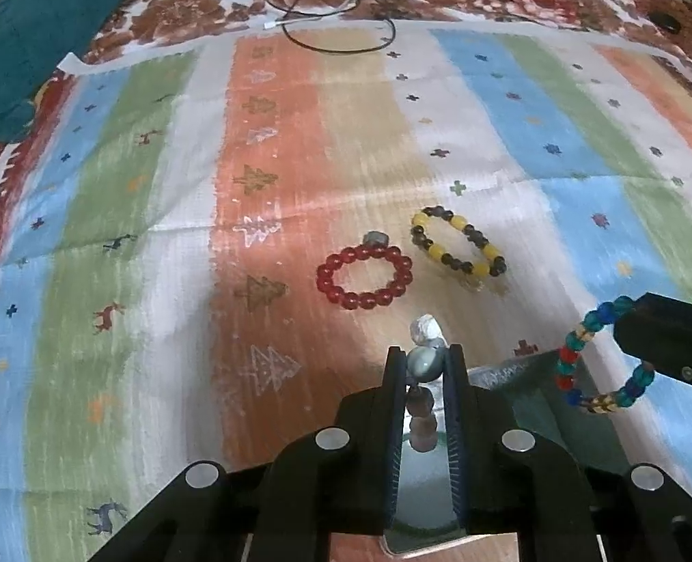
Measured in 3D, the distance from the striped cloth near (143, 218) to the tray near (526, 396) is 36.2 cm.
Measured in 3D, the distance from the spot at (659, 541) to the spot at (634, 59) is 91.5 cm.
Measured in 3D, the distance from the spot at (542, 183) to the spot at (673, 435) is 27.8 cm.
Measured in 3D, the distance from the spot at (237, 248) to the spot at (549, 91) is 47.7 cm.
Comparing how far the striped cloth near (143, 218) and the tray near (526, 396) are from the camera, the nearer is the tray.
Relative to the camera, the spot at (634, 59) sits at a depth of 61.0 cm.
